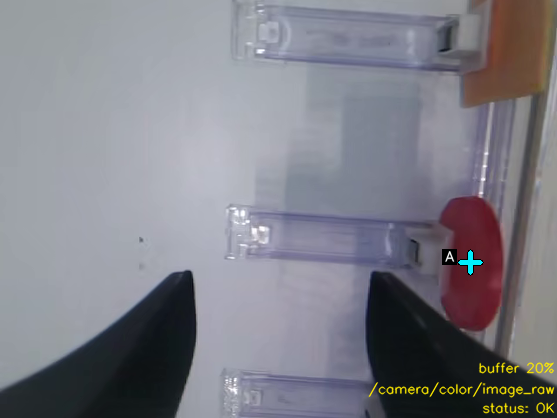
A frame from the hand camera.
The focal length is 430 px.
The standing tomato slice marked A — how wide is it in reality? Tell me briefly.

Something like 0.033 m.

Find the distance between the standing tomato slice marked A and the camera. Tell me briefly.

That's 0.242 m.

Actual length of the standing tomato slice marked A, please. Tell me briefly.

I'd guess 0.077 m.

